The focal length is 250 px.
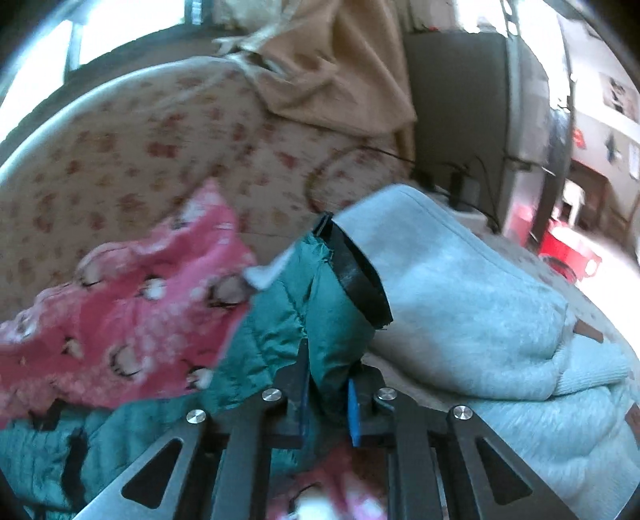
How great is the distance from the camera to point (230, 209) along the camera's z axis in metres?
0.300

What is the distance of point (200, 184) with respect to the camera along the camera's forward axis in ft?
1.013

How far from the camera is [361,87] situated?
0.330 meters

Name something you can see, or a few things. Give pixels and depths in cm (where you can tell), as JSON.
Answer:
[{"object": "green quilted jacket sleeve", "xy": [320, 320]}, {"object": "pale grey fleece blanket", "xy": [480, 304], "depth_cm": 16.8}]

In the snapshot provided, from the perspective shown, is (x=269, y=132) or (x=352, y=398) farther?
(x=269, y=132)

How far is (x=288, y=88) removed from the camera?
0.946 ft

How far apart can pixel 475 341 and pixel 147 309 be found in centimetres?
35.0

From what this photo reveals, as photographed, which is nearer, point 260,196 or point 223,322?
point 223,322

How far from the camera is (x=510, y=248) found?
14.18 inches

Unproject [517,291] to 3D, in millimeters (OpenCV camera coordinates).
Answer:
(158, 7, 155)

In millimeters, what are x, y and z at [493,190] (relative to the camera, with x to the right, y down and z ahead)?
(469, -255, 526)

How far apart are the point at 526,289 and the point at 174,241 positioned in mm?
378

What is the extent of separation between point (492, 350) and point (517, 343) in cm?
2.0

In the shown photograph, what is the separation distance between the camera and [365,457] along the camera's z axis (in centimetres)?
14.6

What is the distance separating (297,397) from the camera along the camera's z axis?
3.15 inches

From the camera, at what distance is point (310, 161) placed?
1.158ft

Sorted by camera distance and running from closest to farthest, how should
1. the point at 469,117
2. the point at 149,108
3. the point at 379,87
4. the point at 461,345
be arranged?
1. the point at 461,345
2. the point at 149,108
3. the point at 379,87
4. the point at 469,117

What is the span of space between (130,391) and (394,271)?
0.388 m
